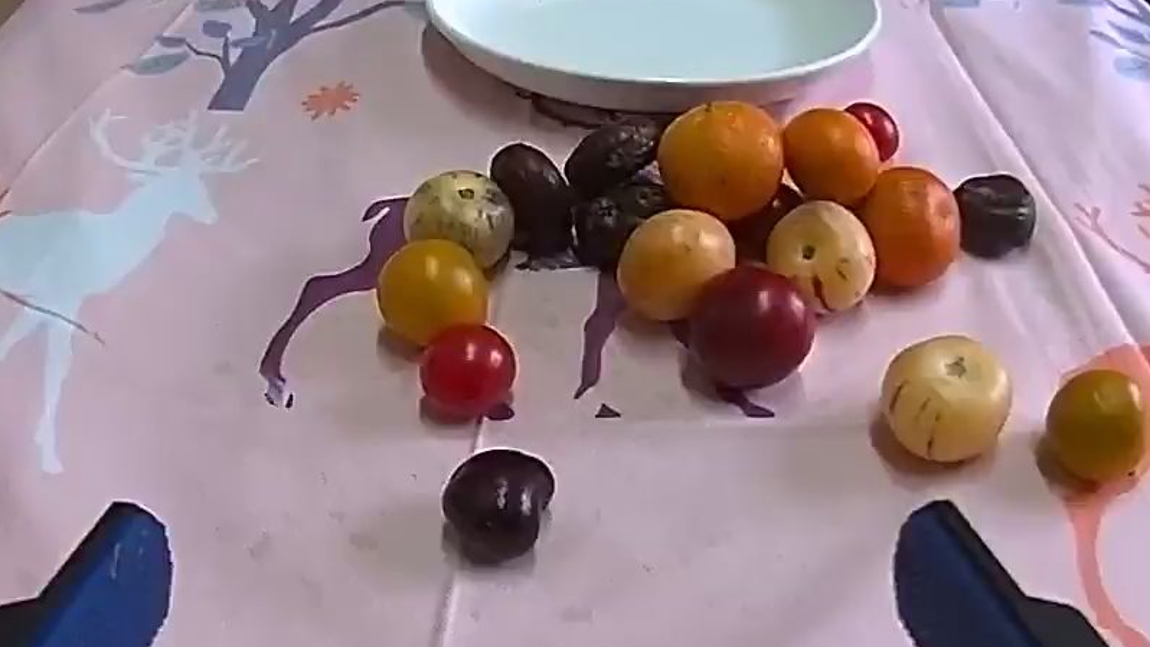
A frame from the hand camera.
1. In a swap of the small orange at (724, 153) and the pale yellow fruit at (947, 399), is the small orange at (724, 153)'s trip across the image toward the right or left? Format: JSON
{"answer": "right"}
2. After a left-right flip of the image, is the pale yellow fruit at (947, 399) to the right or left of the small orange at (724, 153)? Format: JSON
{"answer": "left"}
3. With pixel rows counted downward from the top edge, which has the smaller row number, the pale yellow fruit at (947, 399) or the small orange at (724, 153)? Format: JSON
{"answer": "the small orange"}
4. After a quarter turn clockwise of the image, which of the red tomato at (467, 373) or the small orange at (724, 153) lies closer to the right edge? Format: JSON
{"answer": "the small orange"}
